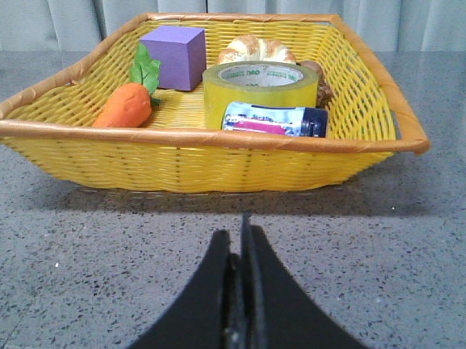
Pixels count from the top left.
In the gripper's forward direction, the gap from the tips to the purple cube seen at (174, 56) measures 38.5 centimeters.
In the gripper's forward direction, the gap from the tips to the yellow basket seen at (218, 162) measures 14.7 centimeters.
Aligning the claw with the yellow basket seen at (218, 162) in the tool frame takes 1.2 centimeters to the left and 3.1 centimeters down.
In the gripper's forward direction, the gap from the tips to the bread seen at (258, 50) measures 40.3 centimeters.
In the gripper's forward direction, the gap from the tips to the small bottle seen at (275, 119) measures 19.3 centimeters.
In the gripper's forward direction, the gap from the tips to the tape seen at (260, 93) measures 24.1 centimeters.
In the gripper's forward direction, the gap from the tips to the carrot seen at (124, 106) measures 26.6 centimeters.
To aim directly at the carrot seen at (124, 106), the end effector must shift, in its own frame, down.
